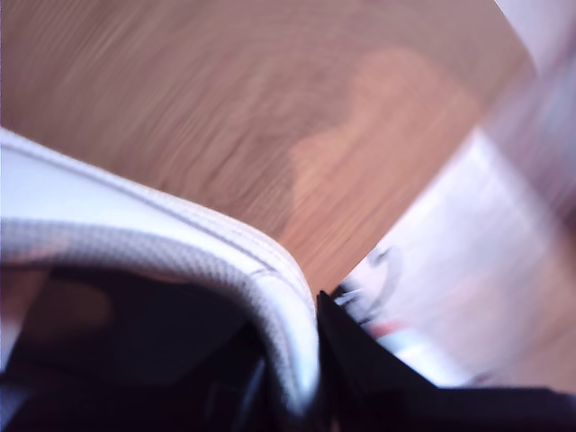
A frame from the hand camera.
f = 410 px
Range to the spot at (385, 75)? Roughly 216 millimeters from the viewpoint.
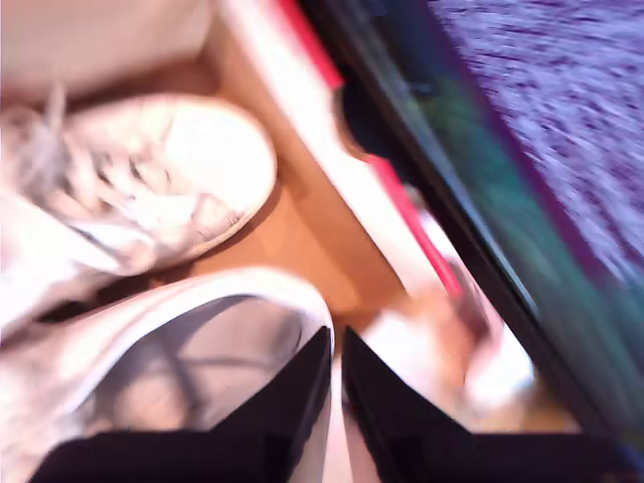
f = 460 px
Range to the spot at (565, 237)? Roughly 207 millimeters from the viewpoint.
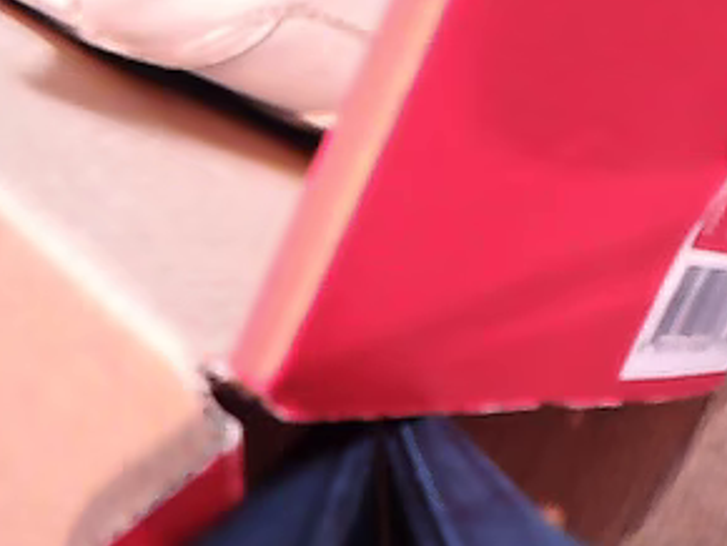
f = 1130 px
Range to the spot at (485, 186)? Roughly 106 millimeters from the viewpoint.
